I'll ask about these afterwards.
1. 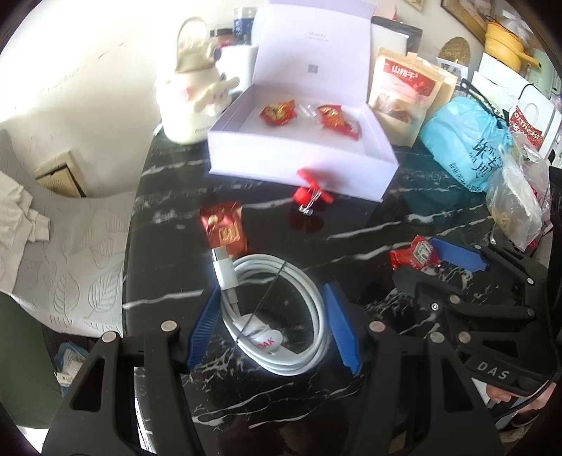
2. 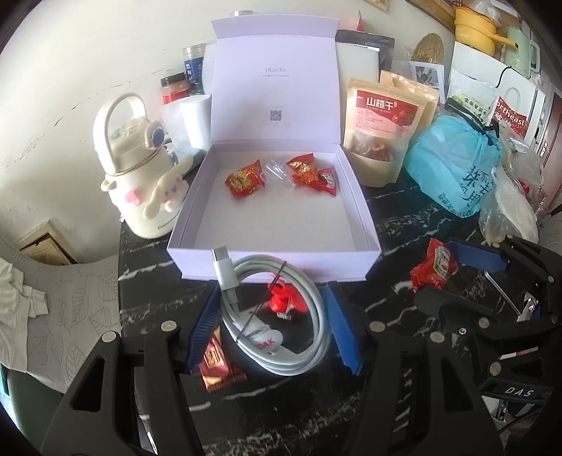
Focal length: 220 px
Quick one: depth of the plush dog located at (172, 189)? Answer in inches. 9.0 inches
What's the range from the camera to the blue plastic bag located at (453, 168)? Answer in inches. 9.9 inches
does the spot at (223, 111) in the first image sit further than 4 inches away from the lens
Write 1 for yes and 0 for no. 1
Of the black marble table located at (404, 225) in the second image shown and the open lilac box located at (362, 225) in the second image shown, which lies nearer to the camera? the open lilac box
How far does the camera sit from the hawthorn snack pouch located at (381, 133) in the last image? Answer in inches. 11.2 inches
